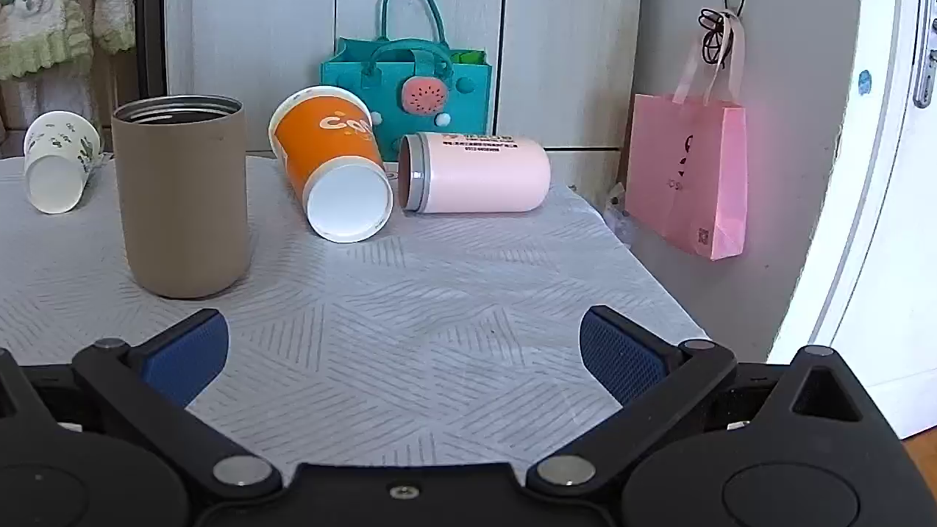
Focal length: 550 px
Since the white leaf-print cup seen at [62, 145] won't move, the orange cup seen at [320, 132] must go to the left in the image to meet it.
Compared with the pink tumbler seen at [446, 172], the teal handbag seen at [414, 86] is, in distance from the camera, farther.
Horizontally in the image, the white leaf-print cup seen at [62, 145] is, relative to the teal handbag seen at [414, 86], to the left.
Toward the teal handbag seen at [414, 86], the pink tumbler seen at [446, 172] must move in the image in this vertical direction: up.
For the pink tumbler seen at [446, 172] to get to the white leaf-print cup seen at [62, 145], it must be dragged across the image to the left.
